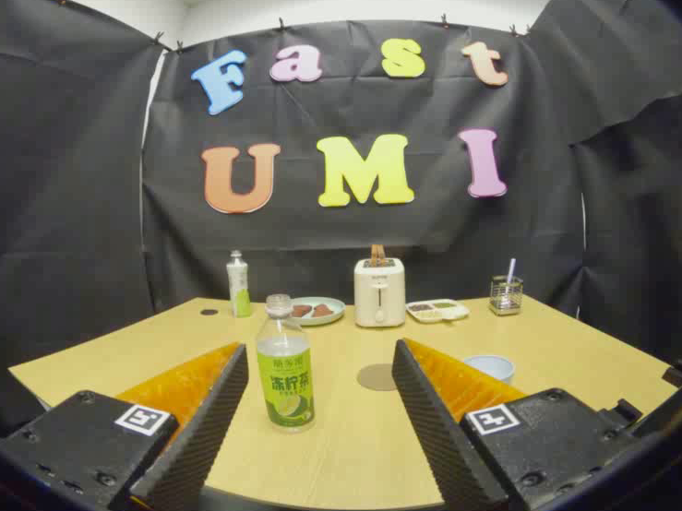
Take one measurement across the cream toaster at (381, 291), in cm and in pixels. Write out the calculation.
Physical size ≈ 11.9 cm
Edges: (354, 293), (404, 291)
Size in pixels = sqrt((404 - 354)^2 + (293 - 291)^2) = 50 px
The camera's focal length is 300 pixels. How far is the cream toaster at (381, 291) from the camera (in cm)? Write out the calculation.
Depth = focal length * physical size / size in pixels = 300 * 11.9 / 50 = 71.4 cm
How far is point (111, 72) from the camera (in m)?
0.745
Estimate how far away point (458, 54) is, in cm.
95.1
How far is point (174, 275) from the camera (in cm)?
102.7
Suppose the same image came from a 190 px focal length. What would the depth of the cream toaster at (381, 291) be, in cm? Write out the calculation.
Depth = focal length * physical size / size in pixels = 190 * 11.9 / 50 = 45.2 cm
